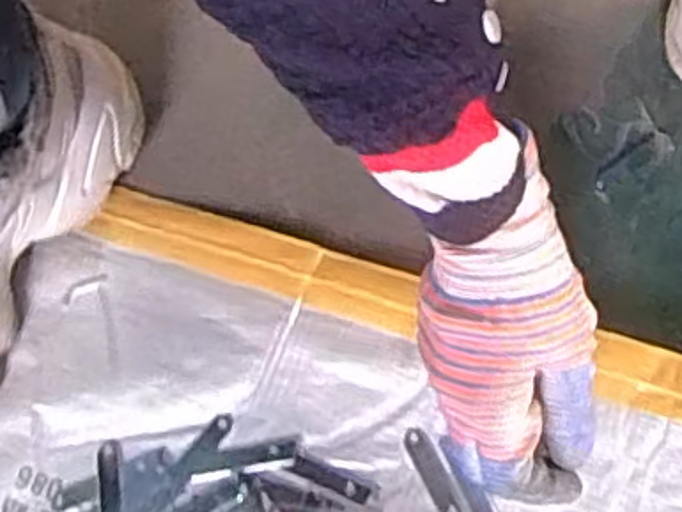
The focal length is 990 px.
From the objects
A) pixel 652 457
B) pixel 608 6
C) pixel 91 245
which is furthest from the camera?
pixel 608 6

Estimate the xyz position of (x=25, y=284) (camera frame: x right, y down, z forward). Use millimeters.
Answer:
(-153, 13, 499)

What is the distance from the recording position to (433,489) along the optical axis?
1.486 feet

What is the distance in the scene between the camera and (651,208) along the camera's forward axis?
51.2 cm

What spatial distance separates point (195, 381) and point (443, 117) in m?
0.209

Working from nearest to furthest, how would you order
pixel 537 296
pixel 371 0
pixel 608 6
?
pixel 371 0
pixel 537 296
pixel 608 6

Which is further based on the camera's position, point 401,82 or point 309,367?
point 309,367

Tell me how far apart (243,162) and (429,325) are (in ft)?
0.594

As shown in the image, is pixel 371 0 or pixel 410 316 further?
pixel 410 316

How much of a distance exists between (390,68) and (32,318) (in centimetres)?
26.2

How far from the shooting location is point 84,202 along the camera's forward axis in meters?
0.496

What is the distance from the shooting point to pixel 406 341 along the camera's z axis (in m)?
0.476

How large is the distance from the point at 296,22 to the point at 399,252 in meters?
0.207

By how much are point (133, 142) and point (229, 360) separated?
121 mm

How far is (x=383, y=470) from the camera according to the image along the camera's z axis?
18.03 inches

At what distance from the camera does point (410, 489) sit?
45.4cm

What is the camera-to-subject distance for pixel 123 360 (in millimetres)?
484

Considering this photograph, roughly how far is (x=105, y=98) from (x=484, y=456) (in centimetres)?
24.9

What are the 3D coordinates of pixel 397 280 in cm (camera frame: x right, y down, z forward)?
(2.8, 1.2, 48.8)

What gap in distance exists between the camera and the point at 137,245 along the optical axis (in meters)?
0.507

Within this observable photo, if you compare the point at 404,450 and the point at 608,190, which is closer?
the point at 404,450

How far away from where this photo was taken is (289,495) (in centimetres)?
45.5

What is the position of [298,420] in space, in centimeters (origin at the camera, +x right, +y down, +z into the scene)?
(-1.9, 7.6, 46.8)
